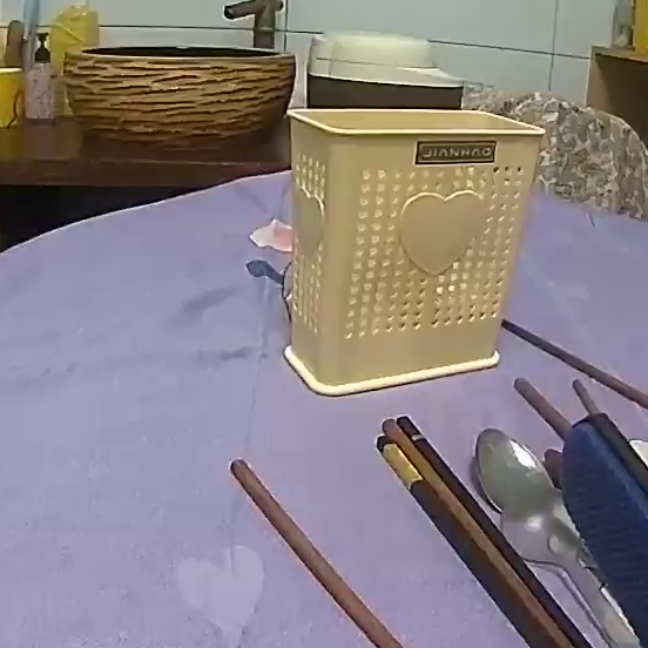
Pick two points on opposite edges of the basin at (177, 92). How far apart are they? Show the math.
True size ≈ 14.8 cm
Edge pixels: (176, 147), (178, 47)
Size in the image = √((178 - 176)² + (147 - 47)²) = 100 px
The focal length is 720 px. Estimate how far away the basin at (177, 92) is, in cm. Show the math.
Depth = focal length × true size / size in the image = 720 × 14.8 / 100 = 106.6 cm
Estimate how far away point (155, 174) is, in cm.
100.4
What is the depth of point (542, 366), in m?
0.445
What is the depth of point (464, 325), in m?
0.428
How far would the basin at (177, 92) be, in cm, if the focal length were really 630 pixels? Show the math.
Depth = focal length × true size / size in the image = 630 × 14.8 / 100 = 93.2 cm
